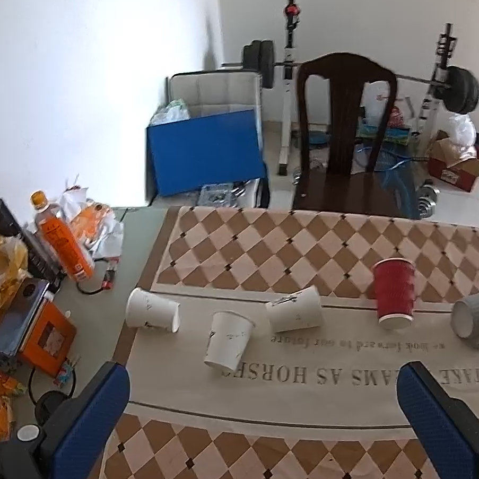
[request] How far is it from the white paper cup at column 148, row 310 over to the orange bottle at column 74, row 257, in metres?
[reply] 0.224 m
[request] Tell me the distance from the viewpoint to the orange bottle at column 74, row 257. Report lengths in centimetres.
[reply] It's roughly 60.8 cm from the lens.
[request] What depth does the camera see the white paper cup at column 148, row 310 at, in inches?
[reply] It's about 21.8 in away.
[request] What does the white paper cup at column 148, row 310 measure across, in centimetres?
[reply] Looks like 6.1 cm.
